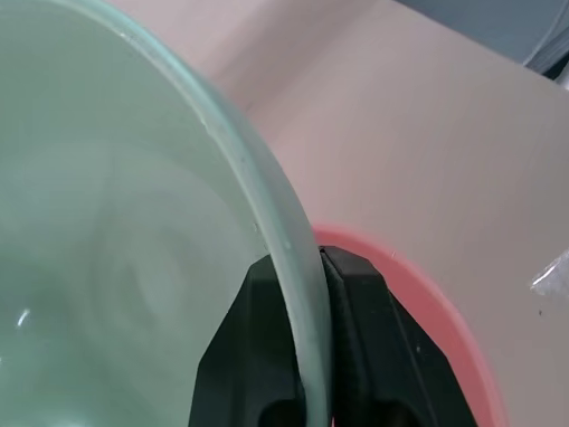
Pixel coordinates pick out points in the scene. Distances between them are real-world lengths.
The distance separating the spot at pixel (427, 60) and the spot at pixel (195, 205) is roughly 18.2 centimetres.
The spot at pixel (549, 291) is at a depth of 17.0 centimetres.
The straight-line distance between the spot at pixel (319, 358) and the spot at pixel (549, 291) is 14.5 centimetres.
